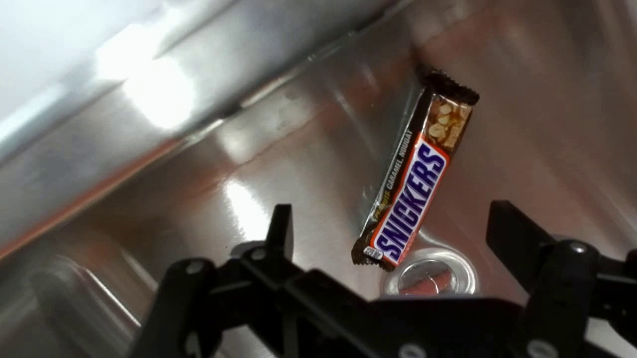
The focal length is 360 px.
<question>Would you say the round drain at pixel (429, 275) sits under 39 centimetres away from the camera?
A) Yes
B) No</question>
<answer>A</answer>
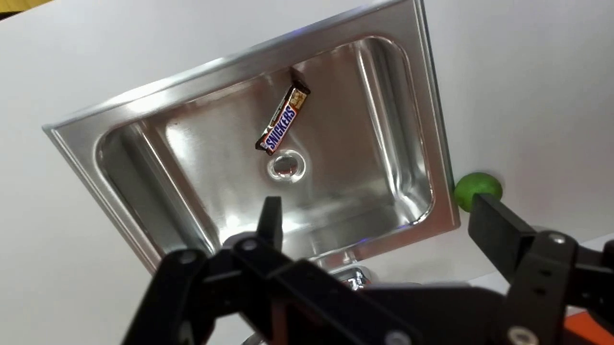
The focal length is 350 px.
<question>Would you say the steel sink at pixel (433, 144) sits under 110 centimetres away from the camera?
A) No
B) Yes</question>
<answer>B</answer>
